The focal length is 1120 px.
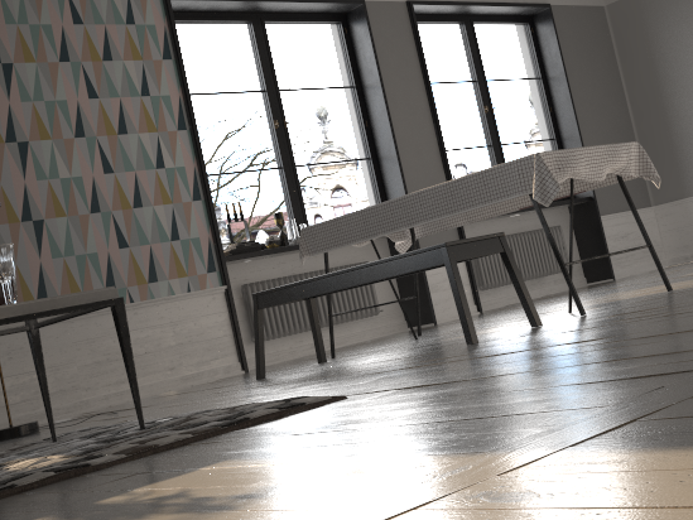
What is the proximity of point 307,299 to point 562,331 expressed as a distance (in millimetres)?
2198

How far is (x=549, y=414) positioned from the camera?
2.01 m

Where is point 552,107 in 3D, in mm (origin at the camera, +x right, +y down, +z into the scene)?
(1924, -1422, 10336)

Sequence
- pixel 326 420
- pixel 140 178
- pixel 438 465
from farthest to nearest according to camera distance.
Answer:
1. pixel 140 178
2. pixel 326 420
3. pixel 438 465

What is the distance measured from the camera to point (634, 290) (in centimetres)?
669

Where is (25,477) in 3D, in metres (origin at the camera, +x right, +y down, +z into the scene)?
(-0.81, 0.55, 2.89)

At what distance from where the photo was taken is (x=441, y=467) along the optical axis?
1693 mm

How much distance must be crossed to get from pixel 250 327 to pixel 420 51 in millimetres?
2770

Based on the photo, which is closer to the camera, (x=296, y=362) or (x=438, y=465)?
(x=438, y=465)

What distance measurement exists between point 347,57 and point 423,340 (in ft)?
10.7

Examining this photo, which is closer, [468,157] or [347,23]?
[347,23]

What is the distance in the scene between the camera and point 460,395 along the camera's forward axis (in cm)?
271

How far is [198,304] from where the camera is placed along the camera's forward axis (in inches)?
291

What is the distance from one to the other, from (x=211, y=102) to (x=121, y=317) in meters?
42.4

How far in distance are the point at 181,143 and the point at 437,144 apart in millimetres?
2392

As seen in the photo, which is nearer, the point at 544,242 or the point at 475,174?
the point at 475,174

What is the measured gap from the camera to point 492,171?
5362 millimetres

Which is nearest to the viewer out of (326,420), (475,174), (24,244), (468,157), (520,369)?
(326,420)

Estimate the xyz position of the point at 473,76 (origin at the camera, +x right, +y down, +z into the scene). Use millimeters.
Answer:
(1126, -1621, 9772)

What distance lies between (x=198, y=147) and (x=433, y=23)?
2948mm

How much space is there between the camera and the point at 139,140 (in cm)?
732

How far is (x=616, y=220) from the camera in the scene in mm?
10316

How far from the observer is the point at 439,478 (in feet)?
5.19
